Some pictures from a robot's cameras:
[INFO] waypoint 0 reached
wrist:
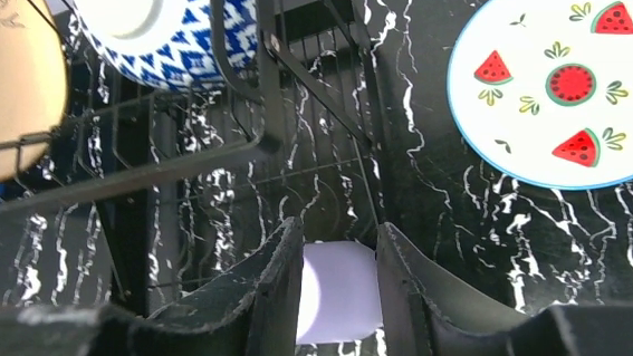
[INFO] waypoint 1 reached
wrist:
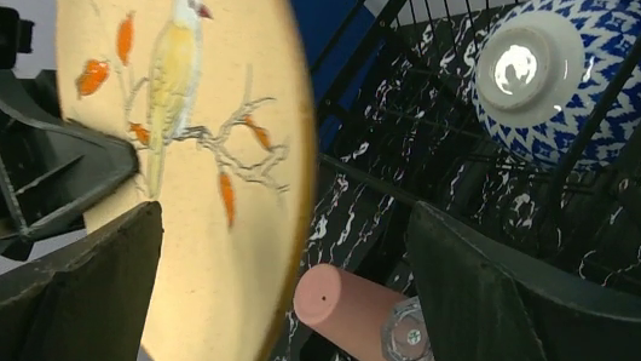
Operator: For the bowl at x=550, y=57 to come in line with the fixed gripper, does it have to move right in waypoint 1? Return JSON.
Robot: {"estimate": false}
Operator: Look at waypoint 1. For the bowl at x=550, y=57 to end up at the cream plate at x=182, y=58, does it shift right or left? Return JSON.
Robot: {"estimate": "left"}
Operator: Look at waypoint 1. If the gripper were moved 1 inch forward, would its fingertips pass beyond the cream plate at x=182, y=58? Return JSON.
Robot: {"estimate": false}
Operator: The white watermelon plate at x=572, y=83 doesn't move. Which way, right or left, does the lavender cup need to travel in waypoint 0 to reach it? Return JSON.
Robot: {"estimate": "right"}
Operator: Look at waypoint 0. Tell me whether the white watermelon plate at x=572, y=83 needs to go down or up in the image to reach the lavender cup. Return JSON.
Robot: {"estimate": "down"}
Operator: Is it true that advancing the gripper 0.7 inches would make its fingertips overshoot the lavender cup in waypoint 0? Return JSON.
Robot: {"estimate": false}
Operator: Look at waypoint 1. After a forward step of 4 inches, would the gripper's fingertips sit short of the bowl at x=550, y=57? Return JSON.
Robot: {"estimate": true}
